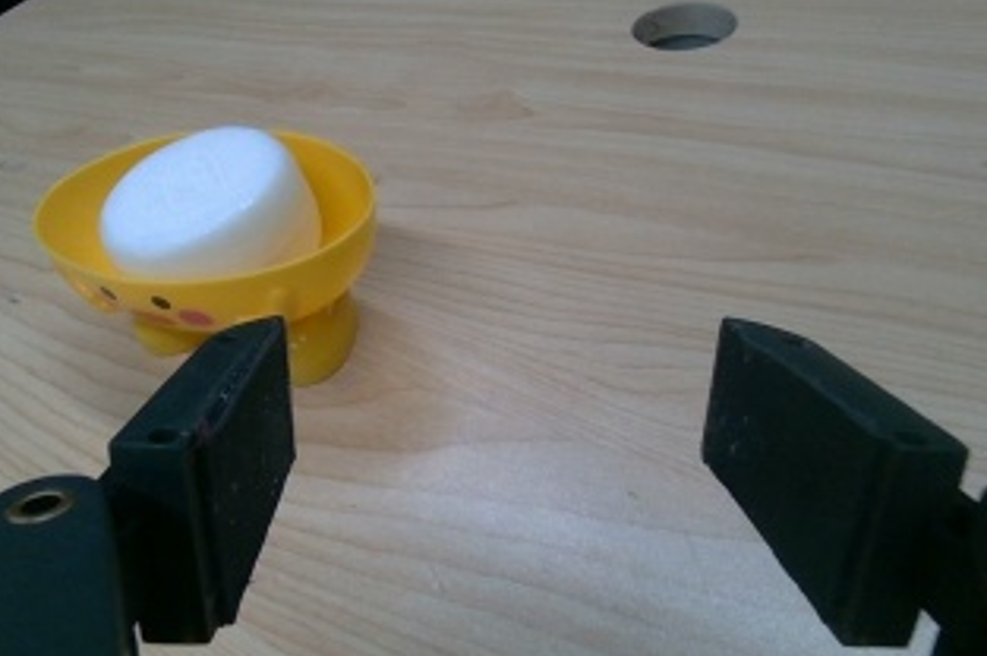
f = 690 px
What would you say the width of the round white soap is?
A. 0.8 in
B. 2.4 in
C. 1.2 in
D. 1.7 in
B
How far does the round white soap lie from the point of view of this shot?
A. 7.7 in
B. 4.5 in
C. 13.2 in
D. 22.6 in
A
